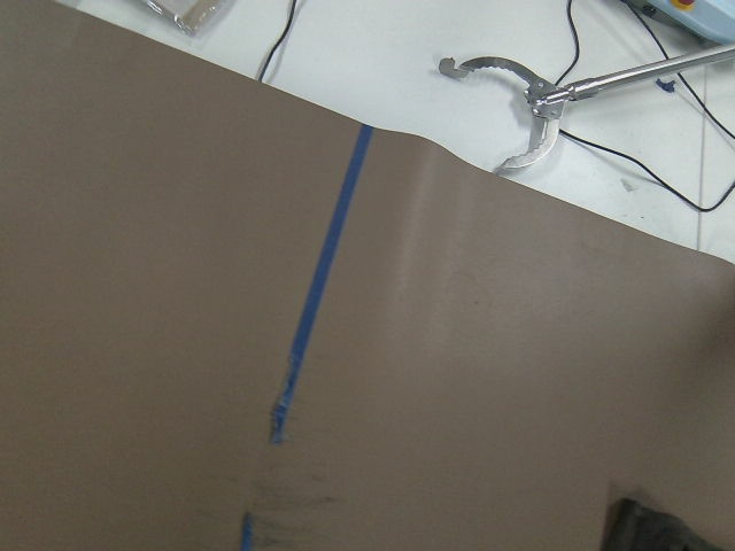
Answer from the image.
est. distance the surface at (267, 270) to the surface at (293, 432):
115 millimetres
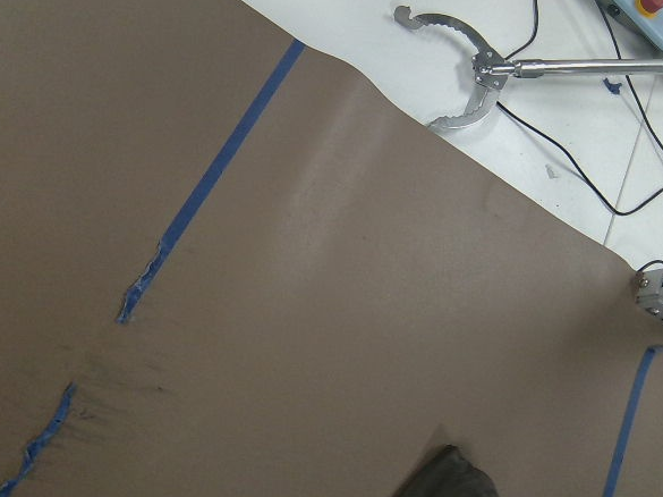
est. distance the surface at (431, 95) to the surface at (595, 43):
275 millimetres
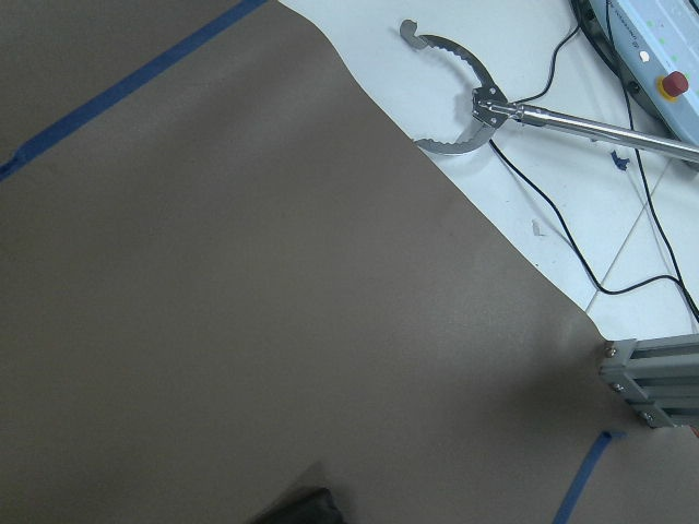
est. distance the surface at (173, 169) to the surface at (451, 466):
253 millimetres
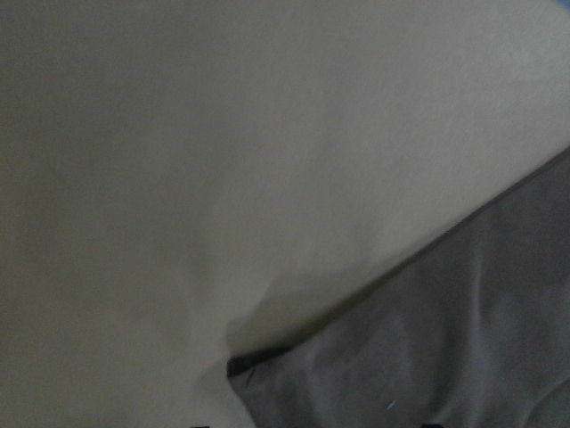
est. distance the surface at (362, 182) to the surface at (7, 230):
153 millimetres
